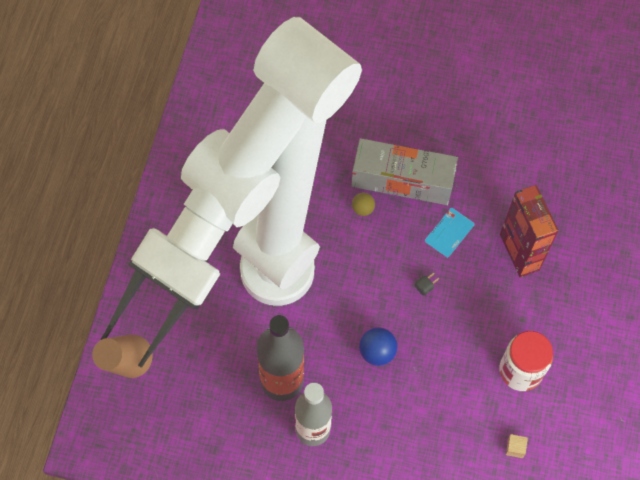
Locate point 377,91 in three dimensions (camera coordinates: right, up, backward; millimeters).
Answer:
(111, 286, -2462)

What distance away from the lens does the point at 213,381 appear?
7.334ft

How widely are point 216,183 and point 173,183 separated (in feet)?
1.71

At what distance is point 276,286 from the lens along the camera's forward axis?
2.27 metres

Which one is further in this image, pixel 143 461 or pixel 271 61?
pixel 143 461

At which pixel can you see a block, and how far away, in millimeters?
[516,446], 2168 millimeters

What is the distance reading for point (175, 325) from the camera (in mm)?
2274

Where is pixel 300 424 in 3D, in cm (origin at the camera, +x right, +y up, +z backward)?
(-3.2, -30.2, -209.2)

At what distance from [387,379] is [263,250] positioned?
0.32 meters

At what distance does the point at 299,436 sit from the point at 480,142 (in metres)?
0.67

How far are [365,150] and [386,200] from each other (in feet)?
0.35

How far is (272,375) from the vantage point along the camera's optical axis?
6.849 ft

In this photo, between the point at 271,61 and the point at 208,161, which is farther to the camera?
the point at 208,161

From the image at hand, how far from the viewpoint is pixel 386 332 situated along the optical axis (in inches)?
87.11

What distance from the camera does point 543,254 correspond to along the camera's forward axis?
224.2cm

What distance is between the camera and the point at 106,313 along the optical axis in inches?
89.80

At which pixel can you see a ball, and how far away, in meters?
[363,204], 2.325 meters

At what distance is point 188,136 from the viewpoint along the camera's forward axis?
2419 mm

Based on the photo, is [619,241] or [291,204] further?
[619,241]
